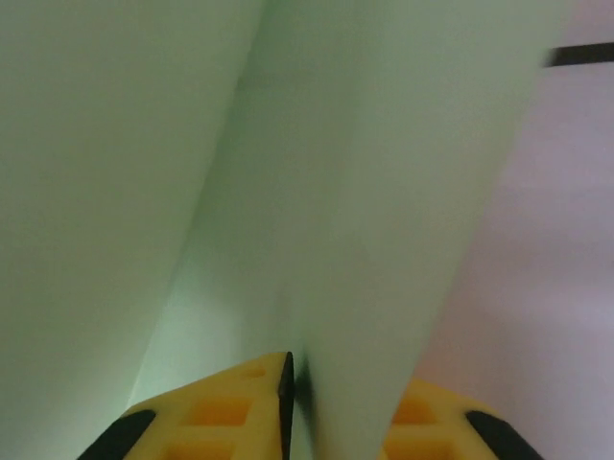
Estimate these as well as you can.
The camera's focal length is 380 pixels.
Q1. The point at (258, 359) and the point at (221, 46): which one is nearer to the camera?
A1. the point at (258, 359)

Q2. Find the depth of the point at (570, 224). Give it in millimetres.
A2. The camera is 77 millimetres from the point at (570, 224).

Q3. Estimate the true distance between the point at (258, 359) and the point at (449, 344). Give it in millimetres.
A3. roughly 43 millimetres

